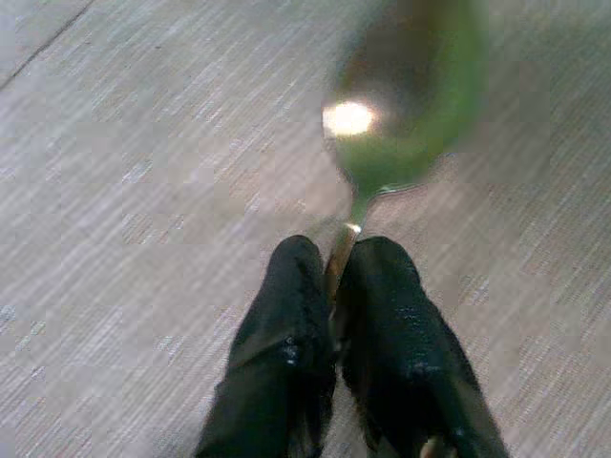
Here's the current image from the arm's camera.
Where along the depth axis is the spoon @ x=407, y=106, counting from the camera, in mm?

Somewhere near 115 mm.

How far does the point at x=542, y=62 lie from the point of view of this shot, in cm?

Its depth is about 11.6 cm.

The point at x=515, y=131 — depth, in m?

It's about 0.111 m away.

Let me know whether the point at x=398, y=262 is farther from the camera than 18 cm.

Nope.

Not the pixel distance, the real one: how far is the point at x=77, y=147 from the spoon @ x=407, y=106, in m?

approx 0.103 m

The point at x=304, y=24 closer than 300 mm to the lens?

Yep.

